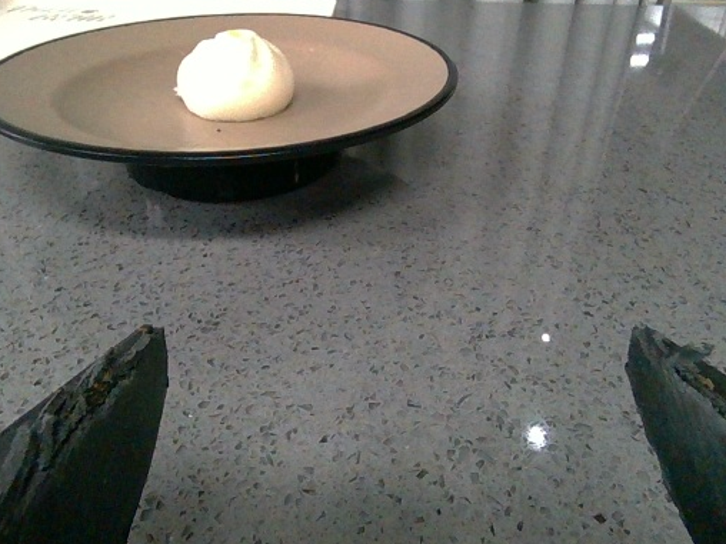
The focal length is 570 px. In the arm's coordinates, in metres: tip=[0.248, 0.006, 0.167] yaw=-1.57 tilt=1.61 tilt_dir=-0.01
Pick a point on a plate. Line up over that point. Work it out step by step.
Plate: at (89, 94)
Going straight down, the gripper lands at: (381, 536)
Gap right in the picture ≈ -0.138 m
Gap up in the picture ≈ 0.212 m
Picture right, in the arm's axes = (cos(yaw), sin(yaw)) = (cos(-1.57), sin(-1.57)) = (0.001, -1.000)
Picture up, in the arm's axes = (-sin(yaw), cos(yaw)) = (1.000, 0.001)
Move = gap right · picture right + gap up · picture up = -0.138 · (0.001, -1.000) + 0.212 · (1.000, 0.001) = (0.212, 0.138) m
New position = tip + move = (0.248, 0.006) + (0.212, 0.138) = (0.460, 0.144) m
Distance to move = √(0.212² + 0.138²) = 0.253 m
Lined up to begin with (within 0.02 m)? 0.253 ≥ 0.02, so no
